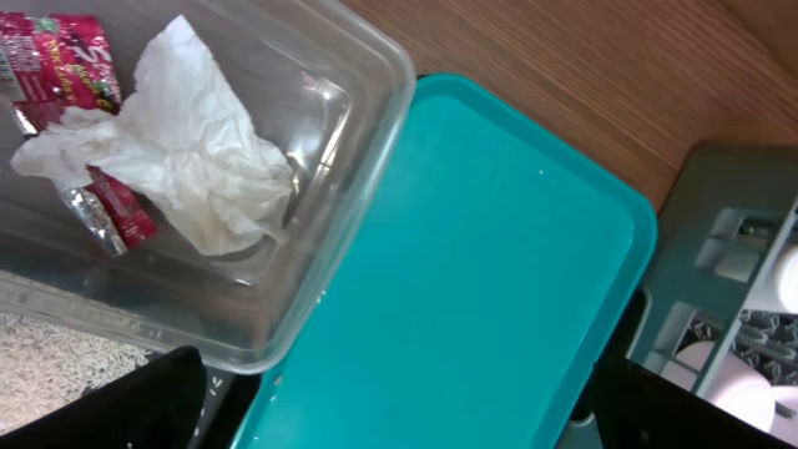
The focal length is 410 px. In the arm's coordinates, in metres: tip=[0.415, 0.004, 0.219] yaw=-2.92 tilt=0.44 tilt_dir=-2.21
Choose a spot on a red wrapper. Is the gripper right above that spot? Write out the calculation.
Red wrapper: pixel (56, 66)
Where the gripper would land: (316, 247)
Gap right in the image ~ -0.130 m
Gap up in the image ~ 0.096 m
Image right, in the arm's axes = (cos(yaw), sin(yaw)) = (cos(-2.92), sin(-2.92)) = (-0.976, -0.220)
Image up, in the arm's axes = (-sin(yaw), cos(yaw)) = (0.220, -0.976)
Move = gap right * image right + gap up * image up = -0.130 * (-0.976, -0.220) + 0.096 * (0.220, -0.976) = (0.148, -0.065) m
Target = tip + move = (0.415, 0.004) + (0.148, -0.065) = (0.563, -0.061) m
Length of the move = sqrt(0.148**2 + (-0.065)**2) = 0.162 m
Lined up (within 0.02 m)? 0.162 >= 0.02, so no
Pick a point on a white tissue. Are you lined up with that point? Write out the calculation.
White tissue: pixel (181, 149)
Where the gripper would land: (316, 247)
Gap right in the image ~ -0.069 m
Gap up in the image ~ 0.052 m
Image right, in the arm's axes = (cos(yaw), sin(yaw)) = (cos(-2.92), sin(-2.92)) = (-0.976, -0.220)
Image up, in the arm's axes = (-sin(yaw), cos(yaw)) = (0.220, -0.976)
Move = gap right * image right + gap up * image up = -0.069 * (-0.976, -0.220) + 0.052 * (0.220, -0.976) = (0.079, -0.036) m
Target = tip + move = (0.415, 0.004) + (0.079, -0.036) = (0.494, -0.032) m
Length of the move = sqrt(0.079**2 + (-0.036)**2) = 0.087 m
Lined up (within 0.02 m)? 0.087 >= 0.02, so no
